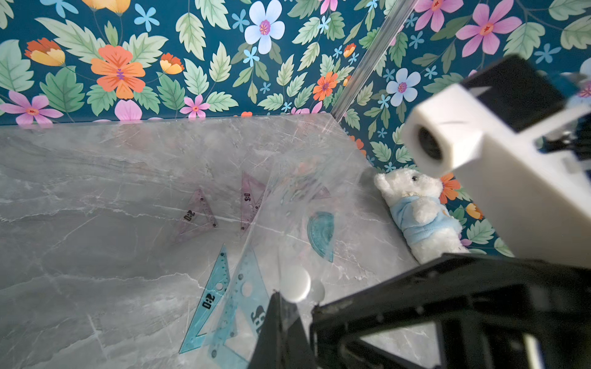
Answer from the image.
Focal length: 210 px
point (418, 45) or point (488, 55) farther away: point (418, 45)
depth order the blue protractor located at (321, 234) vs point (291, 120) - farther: point (291, 120)
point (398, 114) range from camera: 58.5 centimetres
